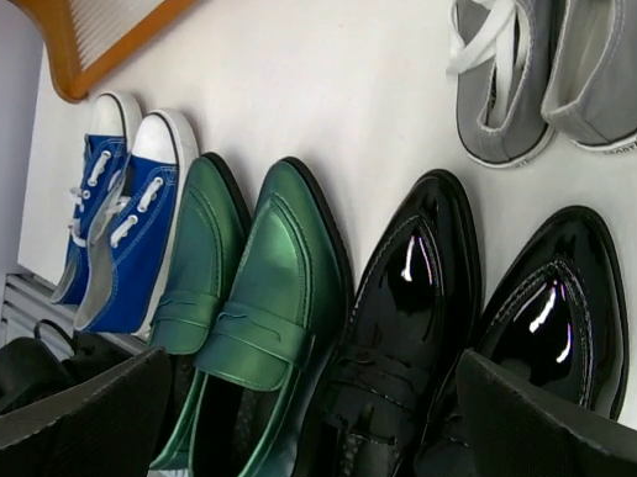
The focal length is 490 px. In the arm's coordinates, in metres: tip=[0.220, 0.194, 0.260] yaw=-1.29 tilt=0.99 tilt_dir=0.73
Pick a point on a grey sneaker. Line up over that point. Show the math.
Grey sneaker: pixel (627, 52)
Where the gripper would land: (486, 318)
Error right in the image ≈ 0.078 m
Error up in the image ≈ 0.144 m
Image right, in the arm's axes = (cos(yaw), sin(yaw)) = (cos(-1.29), sin(-1.29)) = (0.277, -0.961)
Image up, in the arm's axes = (-sin(yaw), cos(yaw)) = (0.961, 0.277)
Move = error right × image right + error up × image up = 0.078 × (0.277, -0.961) + 0.144 × (0.961, 0.277) = (0.160, -0.035) m
Goal = tip + move = (0.220, 0.194) + (0.160, -0.035) = (0.380, 0.159) m
Distance to move = √(0.160² + (-0.035)²) = 0.164 m
Lined up before moving (within 0.02 m)? 0.164 ≥ 0.02, so no
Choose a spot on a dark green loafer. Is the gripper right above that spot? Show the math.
Dark green loafer: pixel (262, 358)
Where the gripper would land: (486, 318)
Error right in the image ≈ -0.162 m
Error up in the image ≈ -0.036 m
Image right, in the arm's axes = (cos(yaw), sin(yaw)) = (cos(-1.29), sin(-1.29)) = (0.277, -0.961)
Image up, in the arm's axes = (-sin(yaw), cos(yaw)) = (0.961, 0.277)
Move = error right × image right + error up × image up = -0.162 × (0.277, -0.961) + (-0.036) × (0.961, 0.277) = (-0.079, 0.146) m
Goal = tip + move = (0.220, 0.194) + (-0.079, 0.146) = (0.141, 0.340) m
Distance to move = √((-0.079)² + 0.146²) = 0.166 m
Lined up (within 0.02 m)? 0.166 ≥ 0.02, so no
